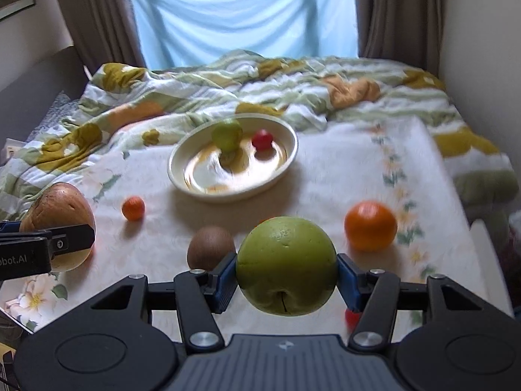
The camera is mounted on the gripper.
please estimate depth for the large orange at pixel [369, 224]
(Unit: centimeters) 27.3cm from the camera.
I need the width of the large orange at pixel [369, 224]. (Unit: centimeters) Just about 5.5cm.
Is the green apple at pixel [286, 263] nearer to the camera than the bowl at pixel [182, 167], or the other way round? The green apple is nearer.
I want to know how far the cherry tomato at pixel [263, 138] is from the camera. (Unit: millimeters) It's 425mm away.
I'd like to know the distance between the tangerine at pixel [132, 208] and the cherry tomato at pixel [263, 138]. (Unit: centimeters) Approximately 22.1cm.
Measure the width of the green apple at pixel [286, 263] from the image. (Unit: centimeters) Approximately 4.5cm.
